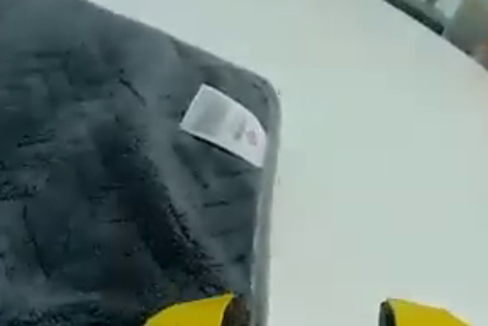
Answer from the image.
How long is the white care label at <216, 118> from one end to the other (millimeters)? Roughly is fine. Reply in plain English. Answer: It comes to about 39 millimeters.
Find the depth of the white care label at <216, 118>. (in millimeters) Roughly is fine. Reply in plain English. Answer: 161 millimeters, roughly.
